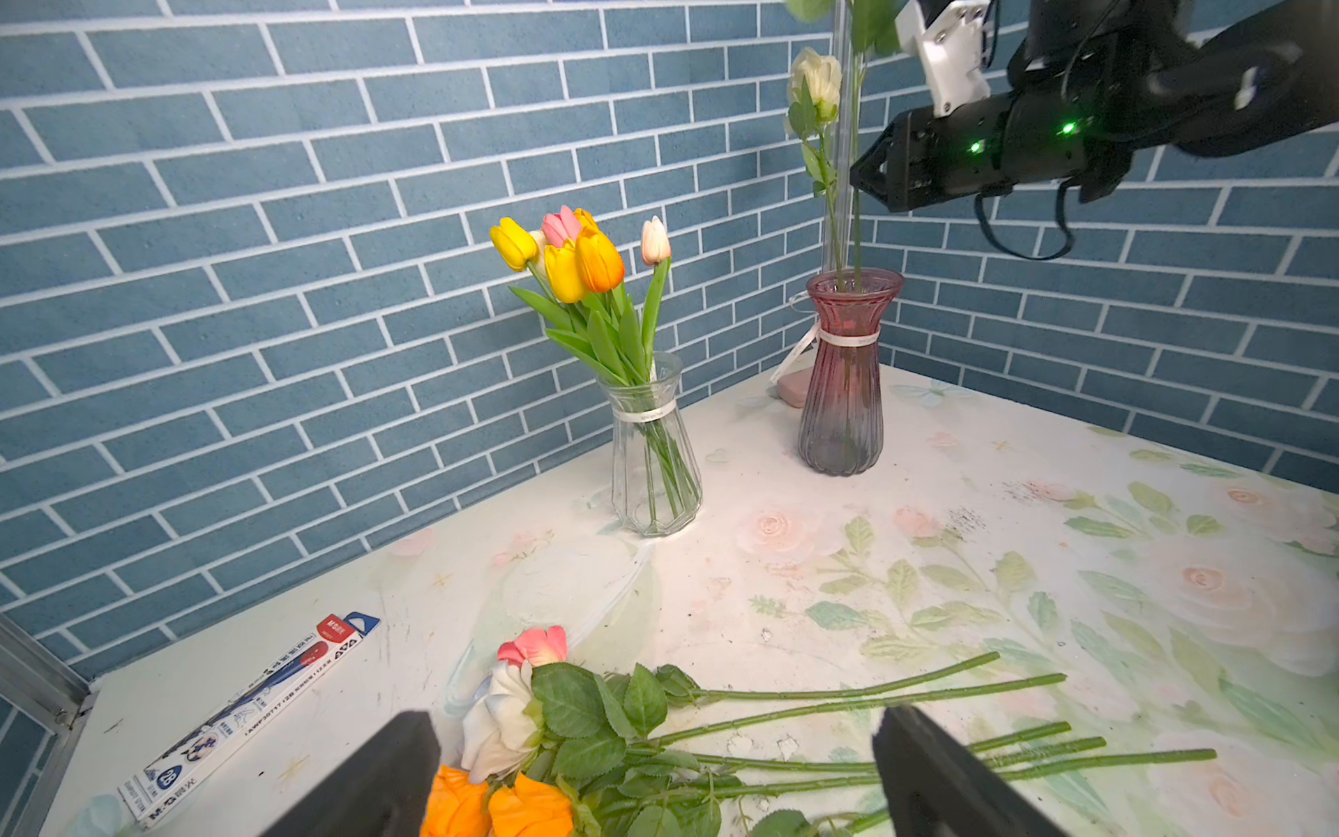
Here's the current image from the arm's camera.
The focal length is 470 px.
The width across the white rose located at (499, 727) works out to 4.8 cm.
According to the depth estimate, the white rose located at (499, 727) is 31.9 cm from the camera.
